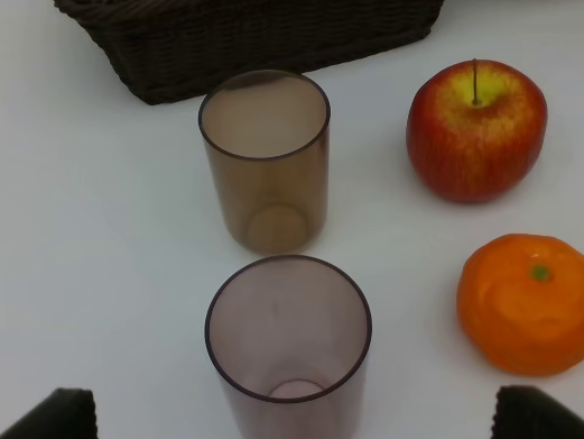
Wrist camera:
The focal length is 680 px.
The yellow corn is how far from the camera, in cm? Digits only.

not visible

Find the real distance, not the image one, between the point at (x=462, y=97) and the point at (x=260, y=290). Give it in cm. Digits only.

18

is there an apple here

yes

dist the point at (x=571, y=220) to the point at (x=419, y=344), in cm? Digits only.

14

